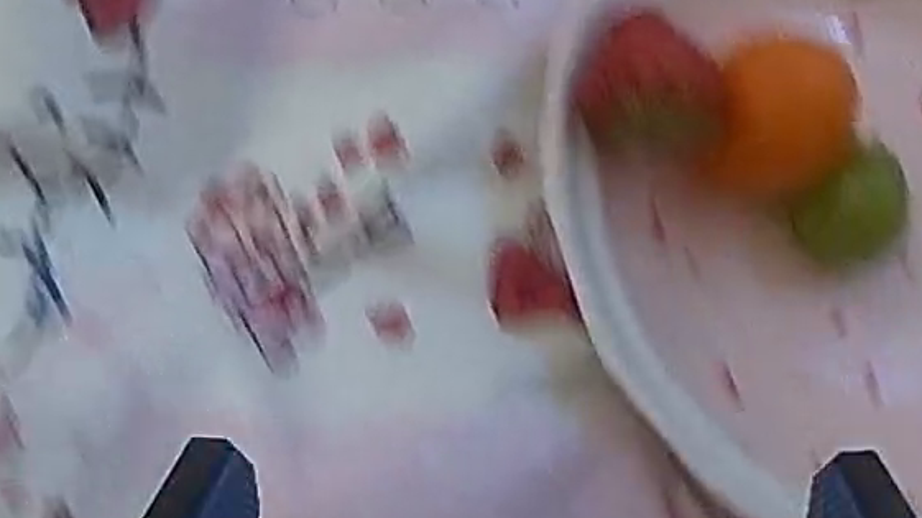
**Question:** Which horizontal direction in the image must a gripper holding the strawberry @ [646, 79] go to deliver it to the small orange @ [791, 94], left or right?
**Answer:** Right

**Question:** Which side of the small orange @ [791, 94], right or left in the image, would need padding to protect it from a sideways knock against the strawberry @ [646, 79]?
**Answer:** Left

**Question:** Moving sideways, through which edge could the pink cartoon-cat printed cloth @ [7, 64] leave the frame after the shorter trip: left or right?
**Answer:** Left

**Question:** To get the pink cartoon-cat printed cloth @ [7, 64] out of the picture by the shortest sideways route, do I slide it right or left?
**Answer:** Left

